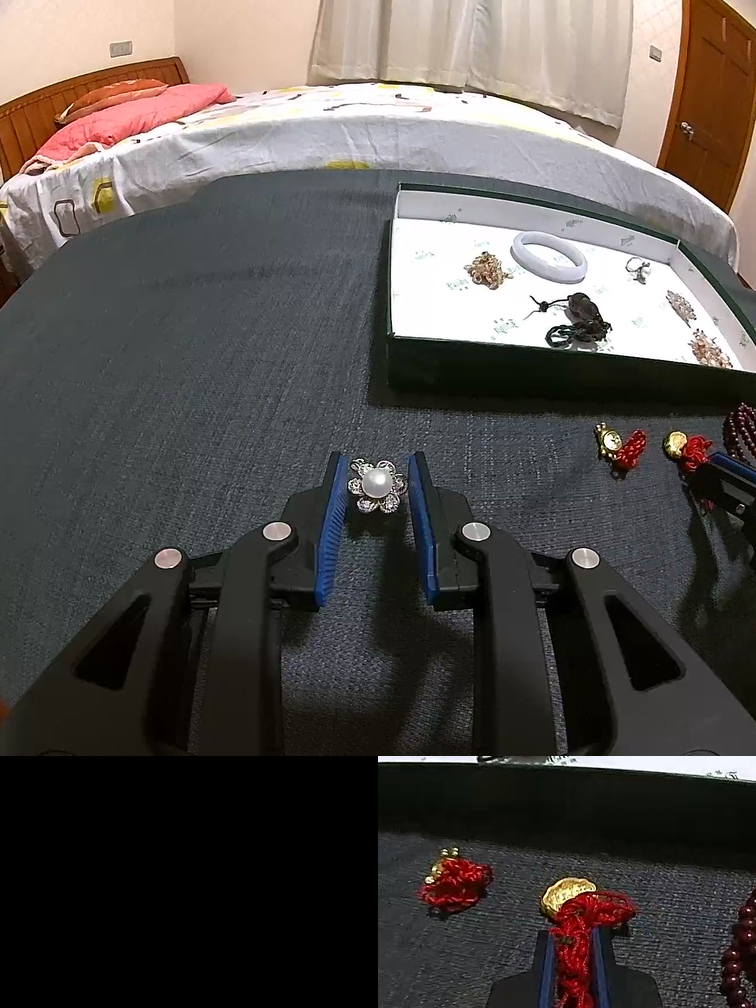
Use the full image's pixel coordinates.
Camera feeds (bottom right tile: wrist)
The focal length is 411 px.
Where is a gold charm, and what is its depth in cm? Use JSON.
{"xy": [564, 896], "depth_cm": 14.3}
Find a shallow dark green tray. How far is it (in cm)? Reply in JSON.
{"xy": [634, 801], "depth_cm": 14.1}
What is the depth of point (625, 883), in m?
0.148
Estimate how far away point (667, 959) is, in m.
0.127
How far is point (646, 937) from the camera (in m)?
0.133
